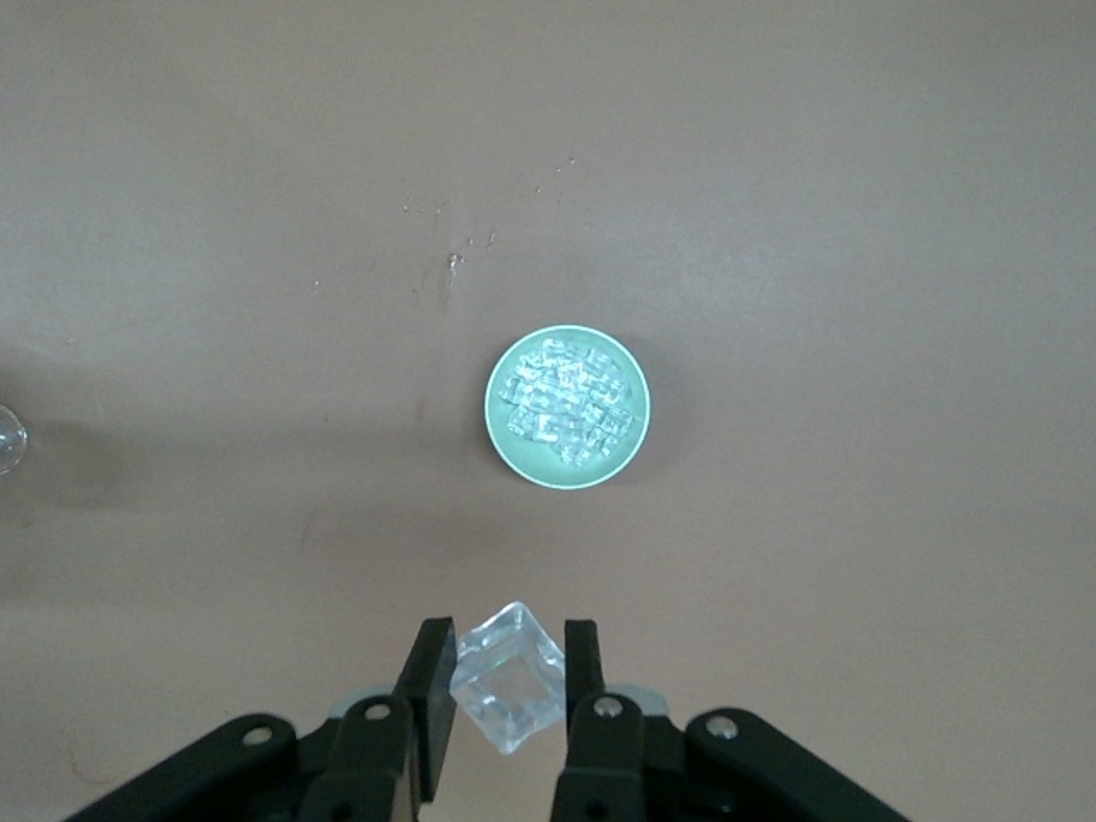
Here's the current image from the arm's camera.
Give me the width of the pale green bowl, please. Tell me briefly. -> To fit around the pale green bowl, the fingers should spread 14 centimeters.
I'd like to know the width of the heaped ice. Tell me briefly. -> The physical width of the heaped ice comes out to 11 centimeters.
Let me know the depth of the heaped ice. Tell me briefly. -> Looking through the camera, the heaped ice is about 57 centimeters away.
